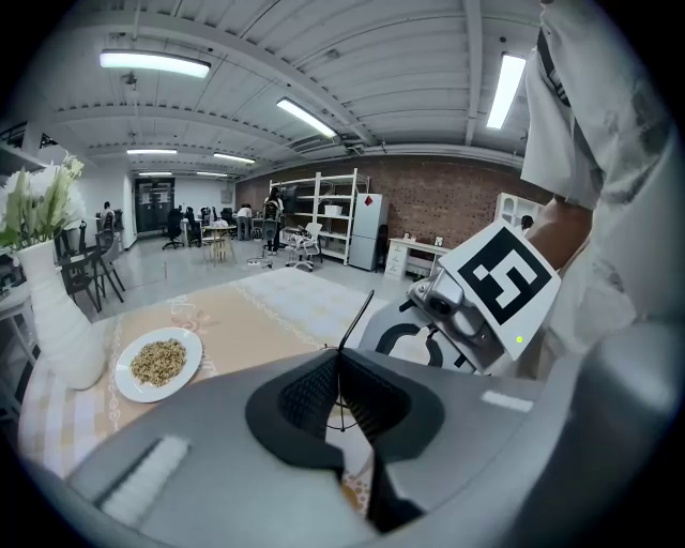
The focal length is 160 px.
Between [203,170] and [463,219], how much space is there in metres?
7.395

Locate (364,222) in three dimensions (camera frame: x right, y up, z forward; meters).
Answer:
(0.568, 0.934, 3.039)

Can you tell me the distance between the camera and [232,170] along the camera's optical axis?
4562mm

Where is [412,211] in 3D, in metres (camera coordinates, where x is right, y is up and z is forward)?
(1.559, 1.180, 2.953)

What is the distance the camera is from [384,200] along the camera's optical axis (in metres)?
2.946

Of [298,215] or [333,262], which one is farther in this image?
[298,215]

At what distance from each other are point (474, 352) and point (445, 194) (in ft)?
11.523

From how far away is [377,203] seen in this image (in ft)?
9.358

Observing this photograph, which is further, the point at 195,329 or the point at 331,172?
the point at 331,172

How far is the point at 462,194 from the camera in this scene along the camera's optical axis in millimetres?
2377

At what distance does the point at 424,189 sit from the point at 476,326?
354.3cm

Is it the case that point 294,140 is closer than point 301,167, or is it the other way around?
point 294,140

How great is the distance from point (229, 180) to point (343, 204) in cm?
472.0

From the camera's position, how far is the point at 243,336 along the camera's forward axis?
254 mm

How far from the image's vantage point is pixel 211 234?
9.043ft

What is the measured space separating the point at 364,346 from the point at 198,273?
3171mm

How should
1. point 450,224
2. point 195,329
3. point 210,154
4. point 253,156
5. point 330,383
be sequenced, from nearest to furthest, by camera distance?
point 330,383 → point 195,329 → point 450,224 → point 210,154 → point 253,156

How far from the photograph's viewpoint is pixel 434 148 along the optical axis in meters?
2.303

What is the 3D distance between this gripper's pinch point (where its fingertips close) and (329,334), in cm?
19.7

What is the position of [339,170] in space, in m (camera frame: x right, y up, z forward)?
(0.114, 2.523, 3.704)

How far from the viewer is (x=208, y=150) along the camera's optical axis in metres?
3.052

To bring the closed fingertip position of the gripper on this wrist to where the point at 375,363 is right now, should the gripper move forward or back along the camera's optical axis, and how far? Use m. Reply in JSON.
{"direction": "back", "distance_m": 0.025}

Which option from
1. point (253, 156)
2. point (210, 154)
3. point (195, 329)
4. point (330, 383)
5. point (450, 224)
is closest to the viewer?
point (330, 383)

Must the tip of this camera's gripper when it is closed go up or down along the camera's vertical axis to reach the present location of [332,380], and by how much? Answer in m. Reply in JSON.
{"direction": "down", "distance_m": 0.021}

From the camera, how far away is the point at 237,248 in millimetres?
3849

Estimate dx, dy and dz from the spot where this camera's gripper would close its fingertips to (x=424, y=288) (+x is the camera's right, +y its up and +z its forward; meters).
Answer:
(0.070, 0.037, 0.019)

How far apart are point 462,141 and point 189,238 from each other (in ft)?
22.855
